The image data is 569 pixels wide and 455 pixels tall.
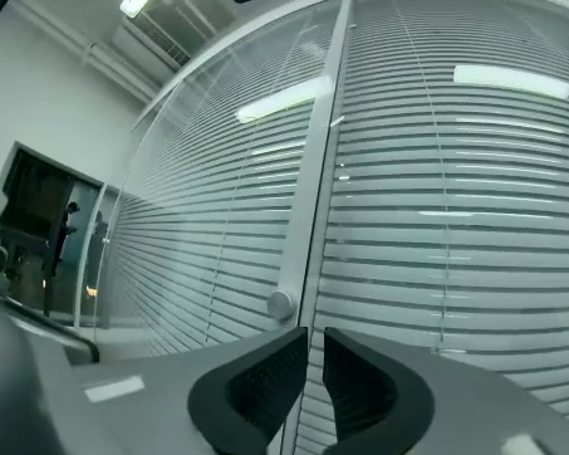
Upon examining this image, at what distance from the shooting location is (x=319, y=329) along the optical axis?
0.740ft

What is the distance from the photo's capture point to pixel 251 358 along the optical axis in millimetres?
72

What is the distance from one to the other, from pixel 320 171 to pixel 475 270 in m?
0.260

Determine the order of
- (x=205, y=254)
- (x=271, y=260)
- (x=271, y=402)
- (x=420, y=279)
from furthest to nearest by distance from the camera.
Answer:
(x=205, y=254) → (x=271, y=260) → (x=420, y=279) → (x=271, y=402)

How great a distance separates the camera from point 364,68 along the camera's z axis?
0.340 meters

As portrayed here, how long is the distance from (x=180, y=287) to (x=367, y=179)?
47.0 cm

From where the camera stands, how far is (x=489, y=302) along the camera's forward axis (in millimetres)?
129

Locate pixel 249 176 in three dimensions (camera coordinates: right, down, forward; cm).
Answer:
(-8.0, -11.4, 42.8)

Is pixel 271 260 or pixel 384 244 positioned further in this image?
pixel 271 260

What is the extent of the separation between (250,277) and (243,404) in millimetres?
279

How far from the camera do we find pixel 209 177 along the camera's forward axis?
1.675ft

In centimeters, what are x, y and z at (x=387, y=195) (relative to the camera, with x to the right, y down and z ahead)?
(14.2, -4.7, 23.7)

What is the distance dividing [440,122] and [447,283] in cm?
25.4

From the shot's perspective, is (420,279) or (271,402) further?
(420,279)

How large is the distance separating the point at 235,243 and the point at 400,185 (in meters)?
0.313

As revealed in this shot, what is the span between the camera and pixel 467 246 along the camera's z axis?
162mm

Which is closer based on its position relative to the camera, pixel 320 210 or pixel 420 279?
pixel 420 279

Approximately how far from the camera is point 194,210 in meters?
0.497

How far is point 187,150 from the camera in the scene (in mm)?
649

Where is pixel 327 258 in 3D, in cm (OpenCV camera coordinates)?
(5.8, 4.2, 25.2)

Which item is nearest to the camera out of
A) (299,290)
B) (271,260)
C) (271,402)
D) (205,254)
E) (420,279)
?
(271,402)

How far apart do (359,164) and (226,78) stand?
2.806 feet

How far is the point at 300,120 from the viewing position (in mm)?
391
